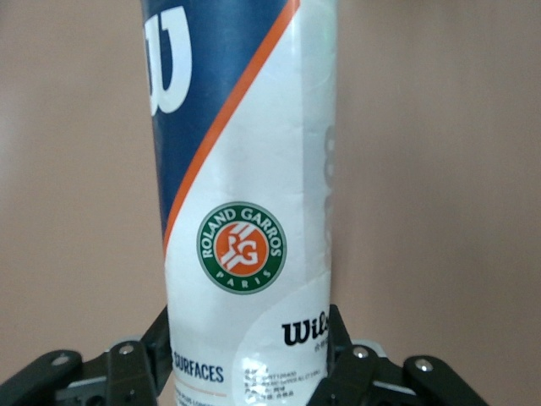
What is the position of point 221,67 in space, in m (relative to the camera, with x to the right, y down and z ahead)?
(-0.015, -0.040, 0.093)

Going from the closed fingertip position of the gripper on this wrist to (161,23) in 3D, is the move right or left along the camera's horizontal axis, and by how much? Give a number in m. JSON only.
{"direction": "left", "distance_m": 0.023}

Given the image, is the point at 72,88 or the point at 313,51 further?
the point at 72,88

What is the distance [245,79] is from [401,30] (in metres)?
0.367

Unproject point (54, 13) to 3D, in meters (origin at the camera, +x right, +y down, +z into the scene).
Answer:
(-0.283, -0.250, 0.421)

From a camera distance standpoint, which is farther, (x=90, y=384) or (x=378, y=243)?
(x=378, y=243)

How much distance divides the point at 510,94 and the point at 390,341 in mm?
290

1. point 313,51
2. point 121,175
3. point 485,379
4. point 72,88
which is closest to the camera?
point 313,51

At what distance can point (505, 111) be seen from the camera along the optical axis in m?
0.343

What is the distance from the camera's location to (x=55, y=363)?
0.103 metres

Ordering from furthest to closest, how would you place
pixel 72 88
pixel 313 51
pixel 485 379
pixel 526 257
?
pixel 72 88 → pixel 526 257 → pixel 485 379 → pixel 313 51

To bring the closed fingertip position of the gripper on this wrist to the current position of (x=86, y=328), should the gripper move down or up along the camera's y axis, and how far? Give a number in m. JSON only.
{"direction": "down", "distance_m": 0.053}

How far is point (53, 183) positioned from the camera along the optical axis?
0.353m

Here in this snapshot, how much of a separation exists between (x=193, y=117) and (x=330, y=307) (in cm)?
10.5

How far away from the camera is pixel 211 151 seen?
3.87 inches

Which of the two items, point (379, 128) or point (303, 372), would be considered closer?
point (303, 372)

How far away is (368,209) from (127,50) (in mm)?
342

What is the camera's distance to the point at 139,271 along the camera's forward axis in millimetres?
319

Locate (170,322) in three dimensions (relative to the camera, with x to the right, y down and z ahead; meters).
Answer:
(-0.039, 0.044, 0.125)

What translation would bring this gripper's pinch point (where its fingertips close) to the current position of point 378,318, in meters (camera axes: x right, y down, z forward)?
(0.105, 0.038, 0.129)

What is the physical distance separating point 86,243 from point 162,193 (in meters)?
0.272

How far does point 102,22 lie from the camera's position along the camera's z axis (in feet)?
1.354

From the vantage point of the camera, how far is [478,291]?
0.967 ft

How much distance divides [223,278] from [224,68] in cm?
6.4

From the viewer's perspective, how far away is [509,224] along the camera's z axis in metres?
0.310

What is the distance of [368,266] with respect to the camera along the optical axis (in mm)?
307

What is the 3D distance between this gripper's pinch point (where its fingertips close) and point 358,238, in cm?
17.9
